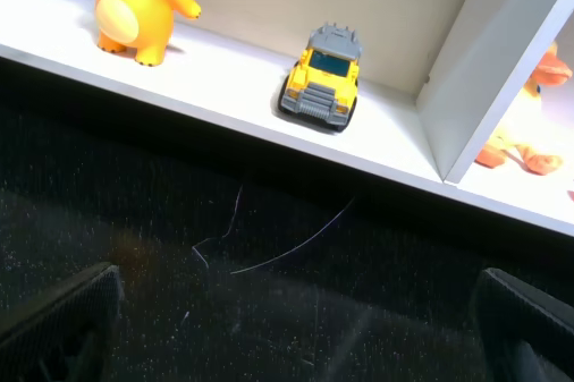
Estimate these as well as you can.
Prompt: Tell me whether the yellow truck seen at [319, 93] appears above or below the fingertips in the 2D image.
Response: above

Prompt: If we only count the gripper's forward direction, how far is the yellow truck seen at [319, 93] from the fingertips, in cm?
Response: roughly 22.3 cm

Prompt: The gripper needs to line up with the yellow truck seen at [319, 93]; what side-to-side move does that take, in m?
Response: 0.021 m right

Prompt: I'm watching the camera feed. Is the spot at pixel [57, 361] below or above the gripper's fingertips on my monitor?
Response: below

